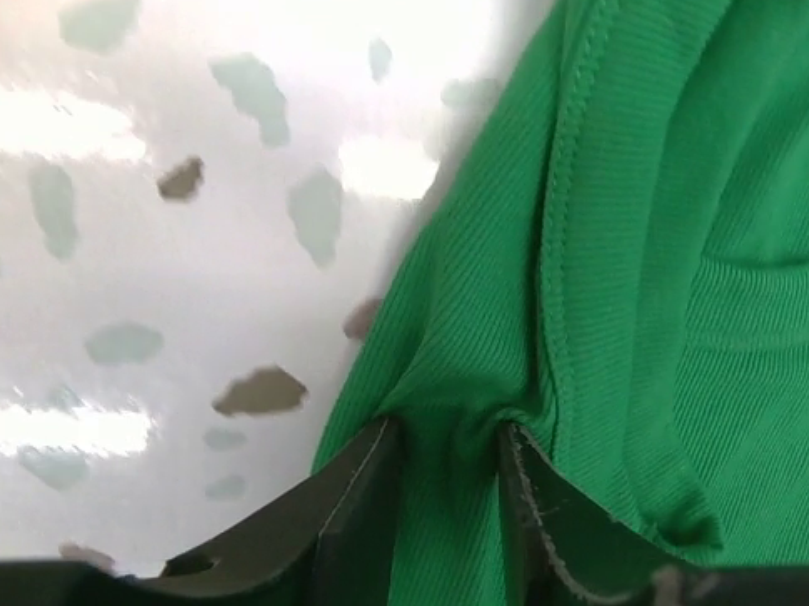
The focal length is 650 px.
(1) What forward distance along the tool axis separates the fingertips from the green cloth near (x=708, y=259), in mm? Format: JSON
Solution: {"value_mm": 42}
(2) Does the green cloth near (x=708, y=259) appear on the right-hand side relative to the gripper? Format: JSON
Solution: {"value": true}
